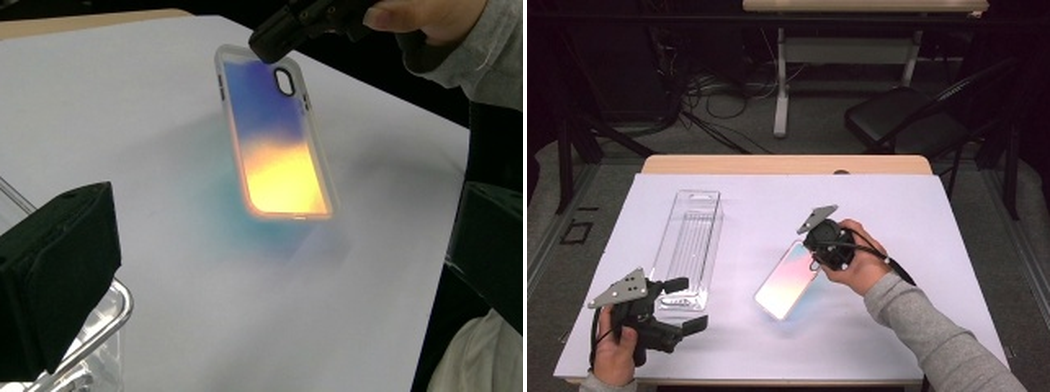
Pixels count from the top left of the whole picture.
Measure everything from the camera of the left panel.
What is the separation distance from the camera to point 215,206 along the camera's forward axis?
0.278 m

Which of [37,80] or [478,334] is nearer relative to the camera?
[478,334]

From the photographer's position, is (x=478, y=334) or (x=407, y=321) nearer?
(x=407, y=321)

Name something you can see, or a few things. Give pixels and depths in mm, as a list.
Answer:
- case (277, 136): 265 mm

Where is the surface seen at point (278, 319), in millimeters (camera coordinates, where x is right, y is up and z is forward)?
(11, -76, 218)

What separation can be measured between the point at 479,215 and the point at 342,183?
0.867ft

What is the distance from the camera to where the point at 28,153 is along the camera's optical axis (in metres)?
0.267

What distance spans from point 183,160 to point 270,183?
104 mm

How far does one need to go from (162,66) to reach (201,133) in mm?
148

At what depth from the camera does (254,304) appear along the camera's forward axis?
8.72 inches

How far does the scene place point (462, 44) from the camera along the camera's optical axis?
0.924 ft

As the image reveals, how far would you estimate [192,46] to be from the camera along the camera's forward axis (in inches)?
20.26

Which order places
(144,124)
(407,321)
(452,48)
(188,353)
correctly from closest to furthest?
(188,353) → (407,321) → (452,48) → (144,124)

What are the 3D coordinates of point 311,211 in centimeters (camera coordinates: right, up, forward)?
(3.4, -1.1, 24.5)

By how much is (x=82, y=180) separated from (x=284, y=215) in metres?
0.152

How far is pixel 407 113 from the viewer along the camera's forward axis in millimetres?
542

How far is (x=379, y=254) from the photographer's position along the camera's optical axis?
0.287 meters

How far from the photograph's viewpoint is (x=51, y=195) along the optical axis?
0.244 m
